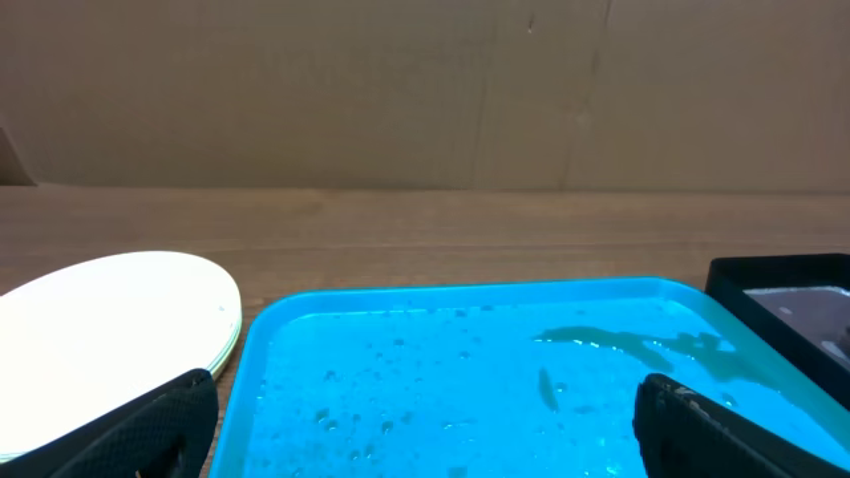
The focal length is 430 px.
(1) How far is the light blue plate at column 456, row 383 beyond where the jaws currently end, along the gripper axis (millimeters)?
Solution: 164 mm more.
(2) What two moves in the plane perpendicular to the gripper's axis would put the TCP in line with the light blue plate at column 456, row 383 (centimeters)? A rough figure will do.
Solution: Shift 2 cm to the right and 16 cm down.
